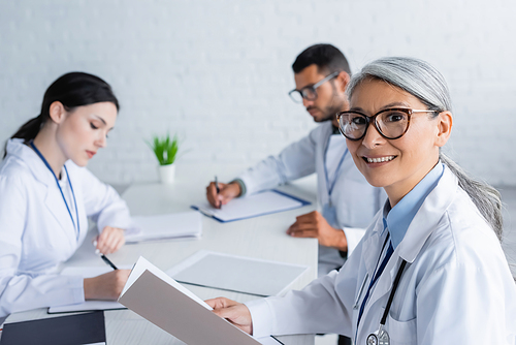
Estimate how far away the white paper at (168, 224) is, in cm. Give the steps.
Endpoints: (125, 230), (202, 223)
Real size ≈ 30.0 cm
Size in pixels = √((202 − 125)² + (230 − 223)²) = 77 px
Focal length ≈ 450 px
Distance = focal length × real size / size in pixels = 450 × 30.0 / 77 = 175.3 cm
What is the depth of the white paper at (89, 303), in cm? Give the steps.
Endpoints: (48, 309), (124, 306)
Real size ≈ 20.8 cm
Size in pixels = √((124 − 48)² + (309 − 306)²) = 76 px
Distance = focal length × real size / size in pixels = 450 × 20.8 / 76 = 123.2 cm
